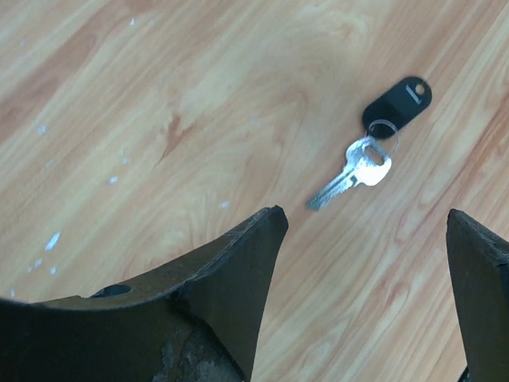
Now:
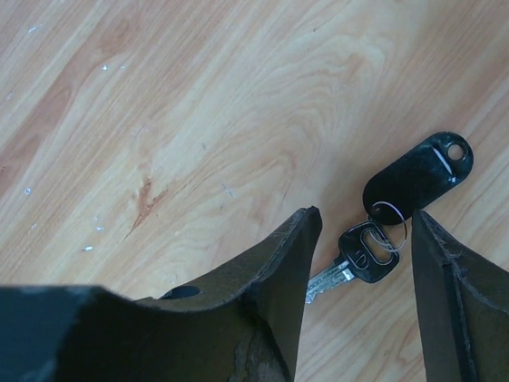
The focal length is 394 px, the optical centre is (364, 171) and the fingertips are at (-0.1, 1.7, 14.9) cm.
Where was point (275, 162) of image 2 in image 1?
[291, 99]
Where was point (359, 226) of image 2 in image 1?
[360, 142]
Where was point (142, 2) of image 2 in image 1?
out of view
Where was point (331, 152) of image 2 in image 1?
[335, 90]
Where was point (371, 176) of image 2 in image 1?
[366, 106]
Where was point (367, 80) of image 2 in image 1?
[357, 41]
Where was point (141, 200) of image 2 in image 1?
[169, 133]
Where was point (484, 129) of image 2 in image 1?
[436, 74]
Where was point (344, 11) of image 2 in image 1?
out of view
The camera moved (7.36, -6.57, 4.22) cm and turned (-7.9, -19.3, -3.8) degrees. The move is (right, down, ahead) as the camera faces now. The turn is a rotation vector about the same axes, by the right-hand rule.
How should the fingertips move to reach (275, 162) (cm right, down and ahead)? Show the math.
In image 1: (291, 99)
Lens distortion: small
Without the rotation = (291, 99) rotated by (7.9, 19.3, 3.8) degrees = (432, 41)
Disparity in x = 432 - 275 = 157 px
Pixels from centre = 432 - 364 = 68 px
Depth = (focal length × move right - pixels from centre × move ahead) / disparity = (394 × 7.36 - 68 × 4.22) / 157 = (2899.84 - 286.96) / 157 = 2612.88 / 157 = 16.6 cm
Right of the camera = (x - centre x) × depth / focal length = (275 - 364) × 16.6 / 394 = -3.7 cm
Down from the camera = (y - centre y) × depth / focal length = (162 - 171) × 16.6 / 394 = -0.4 cm
From the fingertips = (right, down, depth) - fingertips = (-3.7, -0.4, 16.6) - (-0.1, 1.7, 14.9) = (-3.6, -2.1, 1.7) cm
Would the fingertips close on that exact spot? no
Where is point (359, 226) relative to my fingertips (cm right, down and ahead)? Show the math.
In image 1: (360, 142)
Lens distortion: small
Without the rotation = (360, 142) rotated by (7.9, 19.3, 3.8) degrees = (503, 87)
Disparity in x = 503 - 359 = 144 px
Pixels from centre = 503 - 364 = 139 px
Depth = (focal length × move right - pixels from centre × move ahead) / disparity = (394 × 7.36 - 139 × 4.22) / 144 = (2899.84 - 586.58) / 144 = 2313.26 / 144 = 16.1 cm
Right of the camera = (x - centre x) × depth / focal length = (359 - 364) × 16.1 / 394 = -0.2 cm
Down from the camera = (y - centre y) × depth / focal length = (226 - 171) × 16.1 / 394 = 2.2 cm
From the fingertips = (right, down, depth) - fingertips = (-0.2, 2.2, 16.1) - (-0.1, 1.7, 14.9) = (-0.1, 0.5, 1.2) cm
Would the fingertips close on that exact spot? maybe
